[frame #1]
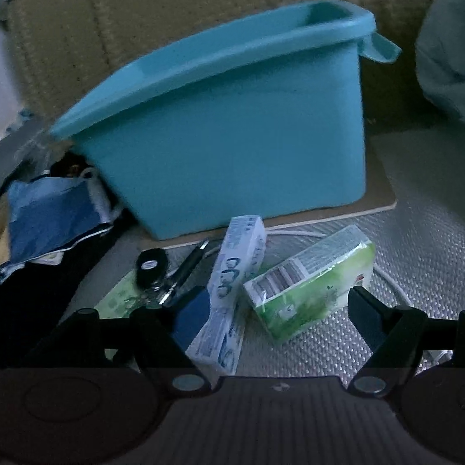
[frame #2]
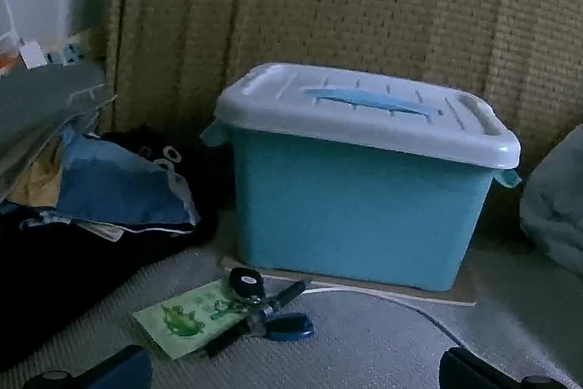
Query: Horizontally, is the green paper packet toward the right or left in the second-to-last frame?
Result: Right
